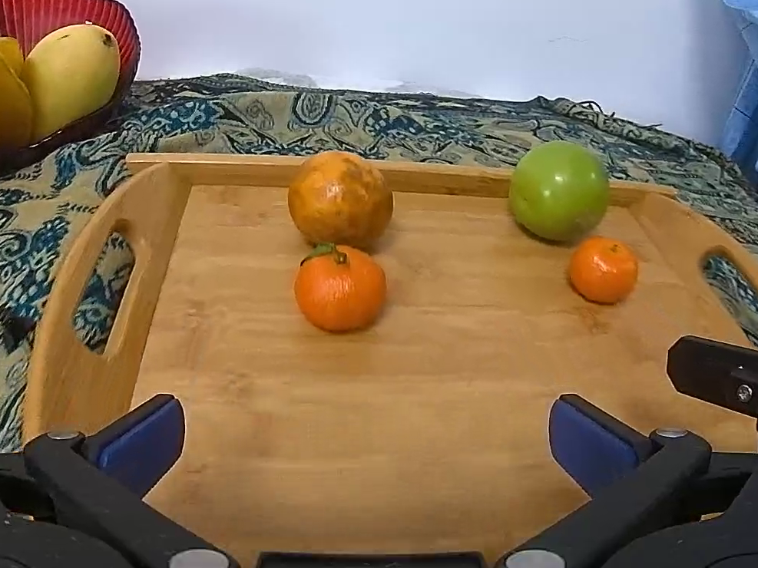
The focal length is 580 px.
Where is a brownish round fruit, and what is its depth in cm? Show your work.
Pixel: (341, 199)
Edge pixels: (288, 193), (392, 204)
Apparent span = √((392 - 288)² + (204 - 193)²) = 105 px
Physical span ≈ 5.2 cm
Depth = focal length × physical span / apparent span = 580 × 5.2 / 105 = 28.7 cm
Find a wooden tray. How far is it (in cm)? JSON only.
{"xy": [405, 435], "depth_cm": 21.4}
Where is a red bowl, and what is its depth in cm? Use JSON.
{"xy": [29, 13], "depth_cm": 45.2}
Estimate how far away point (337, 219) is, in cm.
27.4
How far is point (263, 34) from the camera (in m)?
0.613
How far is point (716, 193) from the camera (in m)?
0.477
